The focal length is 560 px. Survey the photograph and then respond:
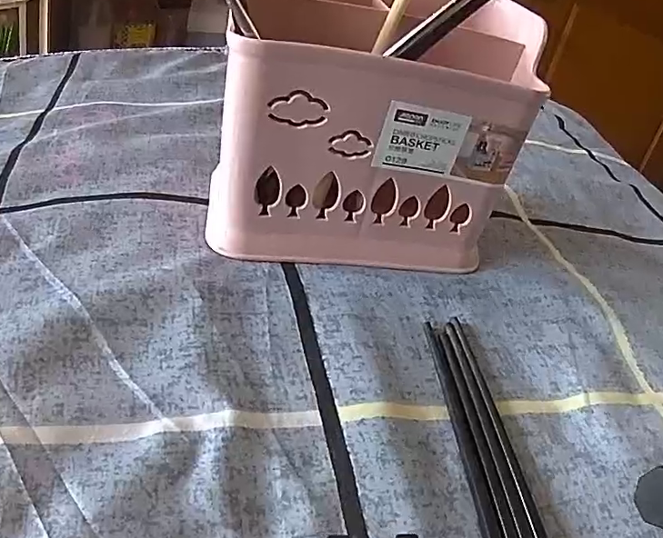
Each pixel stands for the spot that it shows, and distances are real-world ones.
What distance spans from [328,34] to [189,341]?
157 mm

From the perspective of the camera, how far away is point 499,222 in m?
0.352

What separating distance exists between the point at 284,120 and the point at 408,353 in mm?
117

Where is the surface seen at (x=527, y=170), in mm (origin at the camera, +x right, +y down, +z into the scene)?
(153, -84, 425)

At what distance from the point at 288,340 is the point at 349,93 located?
0.359ft

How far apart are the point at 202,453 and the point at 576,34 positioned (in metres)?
1.574

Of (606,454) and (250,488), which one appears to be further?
(606,454)

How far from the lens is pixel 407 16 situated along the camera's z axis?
258mm

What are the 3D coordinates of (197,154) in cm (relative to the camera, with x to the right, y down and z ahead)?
(-8.6, -7.7, 35.2)

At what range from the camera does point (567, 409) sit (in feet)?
0.754

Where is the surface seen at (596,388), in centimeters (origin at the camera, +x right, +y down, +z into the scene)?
(12.6, 5.3, 24.0)

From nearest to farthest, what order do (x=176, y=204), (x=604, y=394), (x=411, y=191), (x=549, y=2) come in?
(x=604, y=394)
(x=411, y=191)
(x=176, y=204)
(x=549, y=2)

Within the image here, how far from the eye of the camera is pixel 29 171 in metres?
0.312

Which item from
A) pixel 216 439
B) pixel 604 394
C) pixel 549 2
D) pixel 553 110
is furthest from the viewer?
pixel 549 2

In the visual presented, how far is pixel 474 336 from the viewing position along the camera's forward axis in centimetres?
25.7

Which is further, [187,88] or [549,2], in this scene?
[549,2]

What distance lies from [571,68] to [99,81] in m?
1.389

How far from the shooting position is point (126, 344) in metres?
0.215

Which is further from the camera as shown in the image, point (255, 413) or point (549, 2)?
point (549, 2)

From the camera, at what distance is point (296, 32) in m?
0.253

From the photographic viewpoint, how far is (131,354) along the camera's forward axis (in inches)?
8.36

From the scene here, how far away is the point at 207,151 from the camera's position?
0.358m

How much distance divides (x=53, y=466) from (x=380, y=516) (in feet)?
0.378
